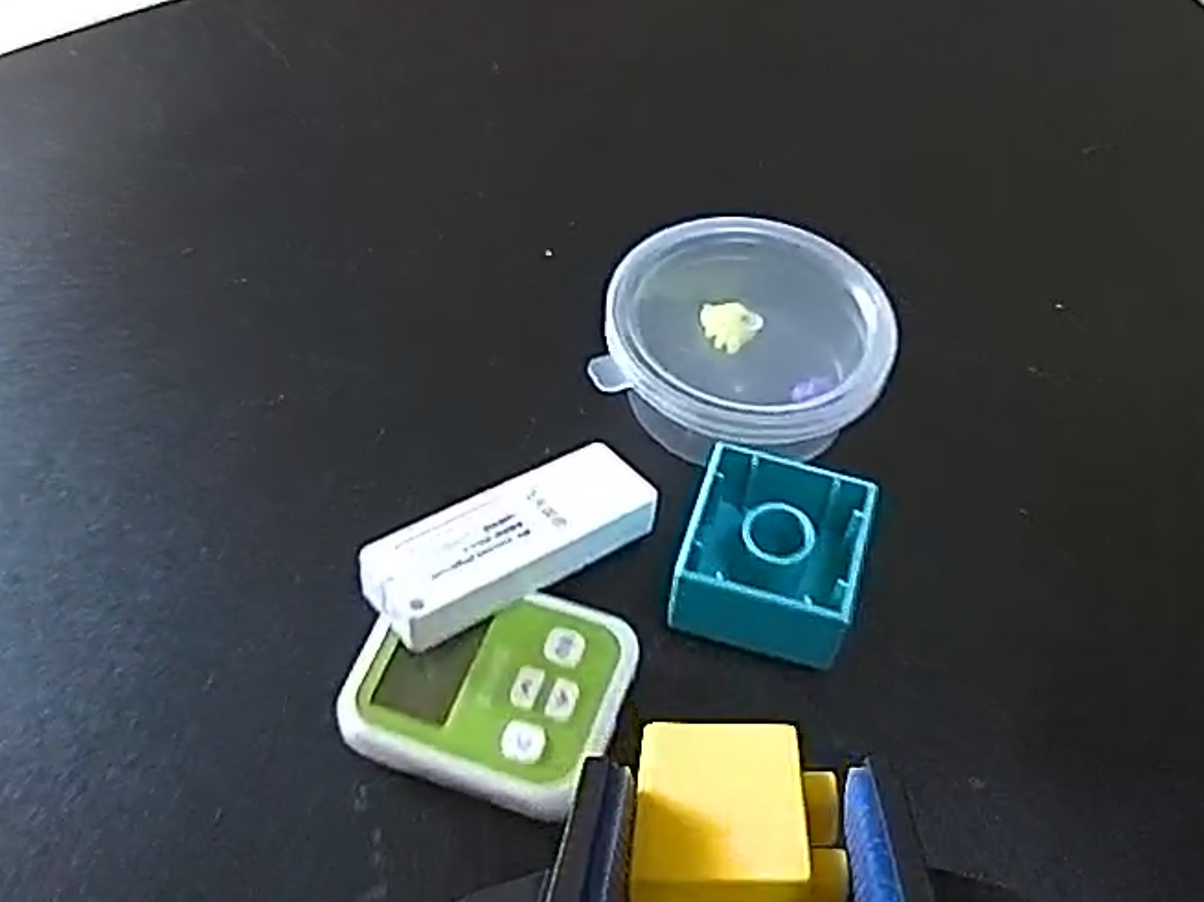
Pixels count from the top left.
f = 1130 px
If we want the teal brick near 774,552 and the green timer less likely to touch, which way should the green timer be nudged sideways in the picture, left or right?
Left.

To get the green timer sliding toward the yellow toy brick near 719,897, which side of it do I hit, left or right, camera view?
Left.

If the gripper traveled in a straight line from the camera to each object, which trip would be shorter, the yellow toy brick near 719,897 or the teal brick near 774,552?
The yellow toy brick.

